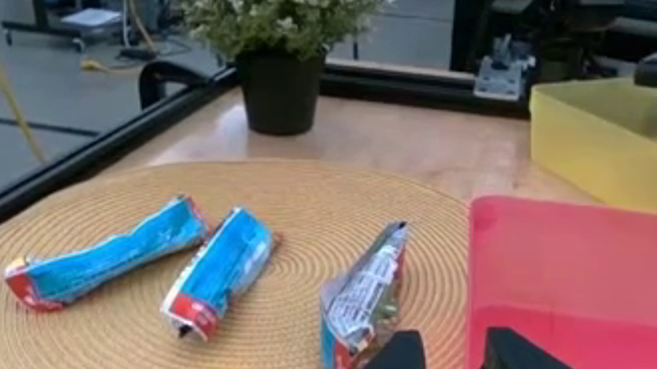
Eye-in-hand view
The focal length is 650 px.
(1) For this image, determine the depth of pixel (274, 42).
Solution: 22.3 inches
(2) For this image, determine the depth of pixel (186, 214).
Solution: 16.7 inches
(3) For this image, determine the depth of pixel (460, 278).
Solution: 15.9 inches
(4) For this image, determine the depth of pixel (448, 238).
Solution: 17.7 inches
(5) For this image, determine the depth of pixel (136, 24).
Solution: 154.4 inches
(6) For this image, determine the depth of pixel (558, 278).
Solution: 14.2 inches
